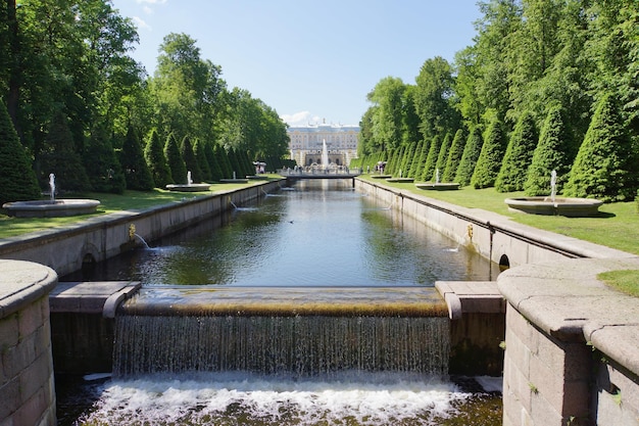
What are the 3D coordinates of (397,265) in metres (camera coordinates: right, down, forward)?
(2.06, 1.38, 12.80)

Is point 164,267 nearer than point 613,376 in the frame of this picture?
No

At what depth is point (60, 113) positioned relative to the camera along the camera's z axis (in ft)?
73.6

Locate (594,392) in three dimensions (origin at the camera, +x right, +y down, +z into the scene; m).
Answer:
(2.33, 1.52, 4.10)

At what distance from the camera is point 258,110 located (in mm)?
74125

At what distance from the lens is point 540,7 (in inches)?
1256

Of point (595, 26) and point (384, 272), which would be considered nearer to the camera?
point (384, 272)

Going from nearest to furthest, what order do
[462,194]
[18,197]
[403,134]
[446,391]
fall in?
[446,391] → [18,197] → [462,194] → [403,134]

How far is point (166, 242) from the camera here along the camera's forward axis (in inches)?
652

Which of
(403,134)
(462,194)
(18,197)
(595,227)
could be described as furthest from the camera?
(403,134)

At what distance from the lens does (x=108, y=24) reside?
1348 inches

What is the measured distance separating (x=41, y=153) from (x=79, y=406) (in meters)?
19.2

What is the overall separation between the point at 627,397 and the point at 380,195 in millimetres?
32311

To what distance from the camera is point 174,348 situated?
24.8ft

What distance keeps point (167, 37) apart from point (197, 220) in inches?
1484

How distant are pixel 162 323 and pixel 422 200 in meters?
15.8

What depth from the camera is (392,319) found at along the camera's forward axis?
7469 millimetres

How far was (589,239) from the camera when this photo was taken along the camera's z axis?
978 cm

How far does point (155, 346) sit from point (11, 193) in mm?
12373

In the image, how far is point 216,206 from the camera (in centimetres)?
2578

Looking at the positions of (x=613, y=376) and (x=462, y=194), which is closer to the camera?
(x=613, y=376)

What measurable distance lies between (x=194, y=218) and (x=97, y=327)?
14210 millimetres

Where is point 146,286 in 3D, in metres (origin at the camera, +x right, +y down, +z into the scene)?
(-3.42, 1.45, 9.59)
